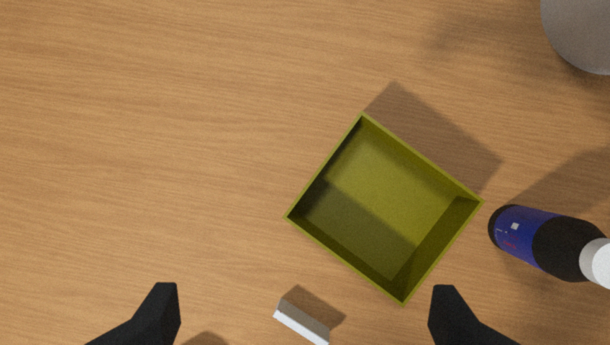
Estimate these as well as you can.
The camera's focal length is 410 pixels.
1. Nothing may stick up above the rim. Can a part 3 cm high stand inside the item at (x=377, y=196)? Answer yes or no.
yes
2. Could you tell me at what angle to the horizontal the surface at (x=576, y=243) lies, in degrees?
70 degrees
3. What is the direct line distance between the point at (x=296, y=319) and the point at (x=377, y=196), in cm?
14 cm
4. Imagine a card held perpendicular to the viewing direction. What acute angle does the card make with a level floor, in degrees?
3 degrees
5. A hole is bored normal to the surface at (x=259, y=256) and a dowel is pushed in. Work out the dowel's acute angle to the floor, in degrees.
90 degrees
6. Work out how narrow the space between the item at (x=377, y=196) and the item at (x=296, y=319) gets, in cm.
7 cm
